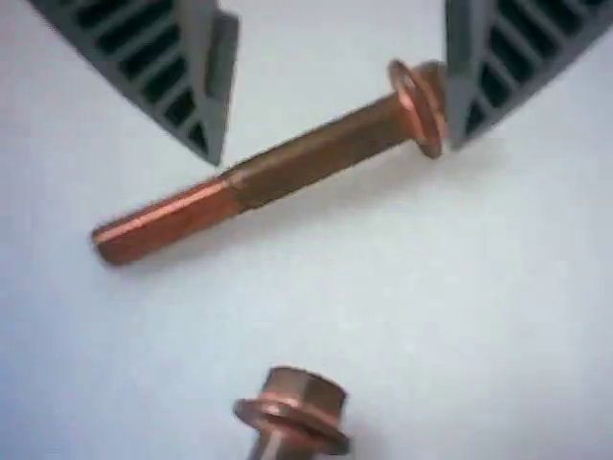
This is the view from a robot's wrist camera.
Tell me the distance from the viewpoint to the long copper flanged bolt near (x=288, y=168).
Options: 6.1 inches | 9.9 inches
6.1 inches
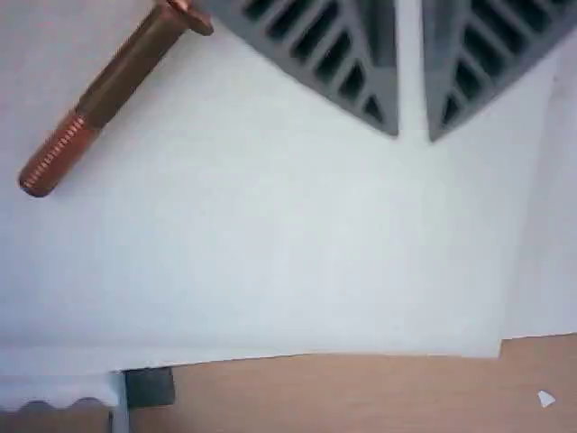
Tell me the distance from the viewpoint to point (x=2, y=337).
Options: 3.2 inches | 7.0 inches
7.0 inches
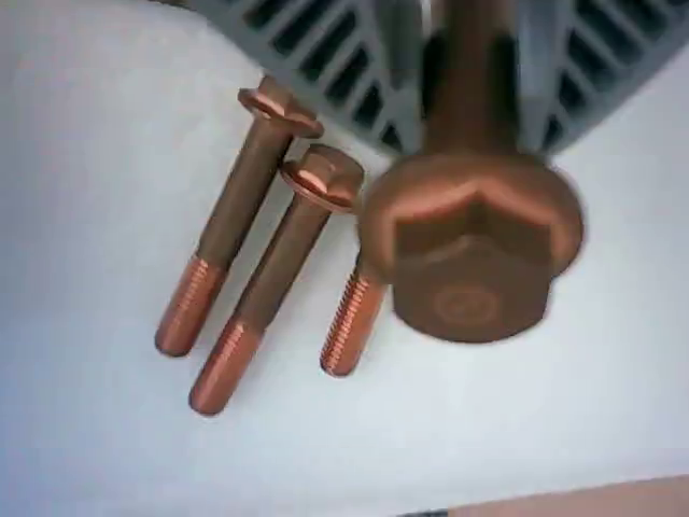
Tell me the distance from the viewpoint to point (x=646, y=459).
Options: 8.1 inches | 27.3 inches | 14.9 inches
8.1 inches
